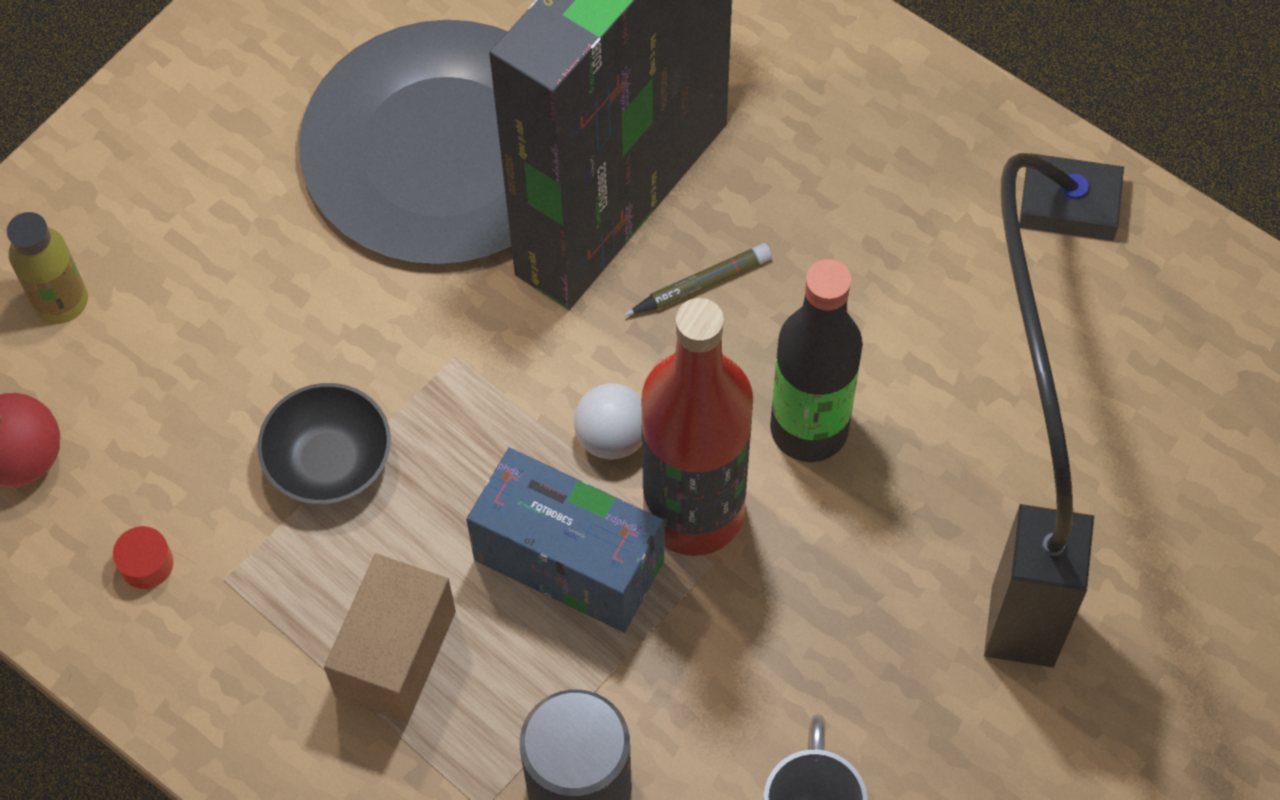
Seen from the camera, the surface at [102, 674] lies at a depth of one hundred seventy-two centimetres.
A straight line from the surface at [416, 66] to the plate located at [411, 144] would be seven centimetres long.
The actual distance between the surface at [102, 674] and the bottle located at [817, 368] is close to fifty-six centimetres.
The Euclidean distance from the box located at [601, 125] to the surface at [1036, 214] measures thirty-eight centimetres.
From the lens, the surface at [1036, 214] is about one hundred eighty-six centimetres away.
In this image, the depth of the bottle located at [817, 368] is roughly one hundred sixty-six centimetres.
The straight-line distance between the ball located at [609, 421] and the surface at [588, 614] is fourteen centimetres.
